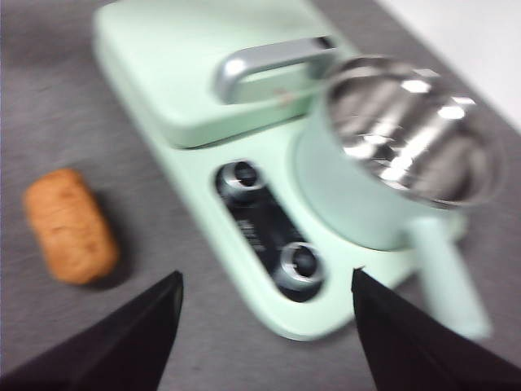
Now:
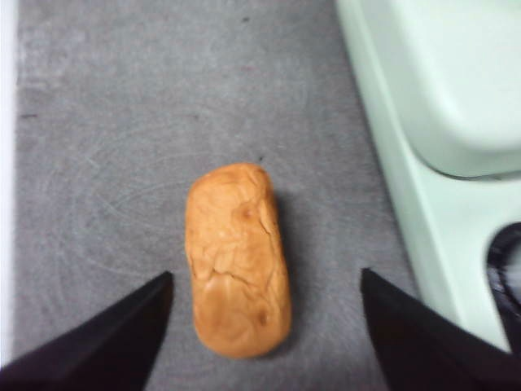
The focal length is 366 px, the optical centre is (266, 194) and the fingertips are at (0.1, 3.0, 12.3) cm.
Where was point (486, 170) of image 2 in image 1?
[206, 139]
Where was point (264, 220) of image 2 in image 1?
[79, 193]
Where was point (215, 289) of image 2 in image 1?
[56, 238]
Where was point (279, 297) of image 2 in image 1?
[100, 233]
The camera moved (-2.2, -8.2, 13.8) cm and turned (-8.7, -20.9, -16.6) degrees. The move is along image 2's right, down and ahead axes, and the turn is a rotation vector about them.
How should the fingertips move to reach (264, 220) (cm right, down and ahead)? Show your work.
Match in image 1: (79, 193)
Lens distortion: small
Corrected for the turn = (79, 193) rotated by (8.7, 20.9, 16.6) degrees = (238, 109)
Disparity in y = 109 − 220 = -111 px
Pixels from centre = 109 − 194 = -85 px
Depth = (focal length × move down − pixels from centre × move ahead) / disparity = (366 × (-8.2) − (-85) × 13.8) / (-111) = (-3001.2 − (-1173)) / (-111) = -1828.2 / (-111) = 16.5 cm
Right of the camera = (x − centre x) × depth / focal length = (264 − 266) × 16.5 / 366 = -0.1 cm
Down from the camera = (y − centre y) × depth / focal length = (220 − 194) × 16.5 / 366 = 1.2 cm
From the fingertips = (right, down, depth) − fingertips = (-0.1, 1.2, 16.5) − (0.1, 3.0, 12.3) = (-0.2, -1.8, 4.2) cm
Between the fingers? no
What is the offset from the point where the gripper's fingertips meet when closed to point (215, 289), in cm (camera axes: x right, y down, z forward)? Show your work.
Match in image 1: (56, 238)
Lens distortion: small
Corrected for the turn = (56, 238) rotated by (8.7, 20.9, 16.6) degrees = (211, 144)
Disparity in y = 144 − 289 = -145 px
Pixels from centre = 144 − 194 = -50 px
Depth = (focal length × move down − pixels from centre × move ahead) / disparity = (366 × (-8.2) − (-50) × 13.8) / (-145) = (-3001.2 − (-690)) / (-145) = -2311.2 / (-145) = 15.9 cm
Right of the camera = (x − centre x) × depth / focal length = (215 − 266) × 15.9 / 366 = -2.2 cm
Down from the camera = (y − centre y) × depth / focal length = (289 − 194) × 15.9 / 366 = 4.1 cm
From the fingertips = (right, down, depth) − fingertips = (-2.2, 4.1, 15.9) − (0.1, 3.0, 12.3) = (-2.3, 1.1, 3.6) cm
Between the fingers? no
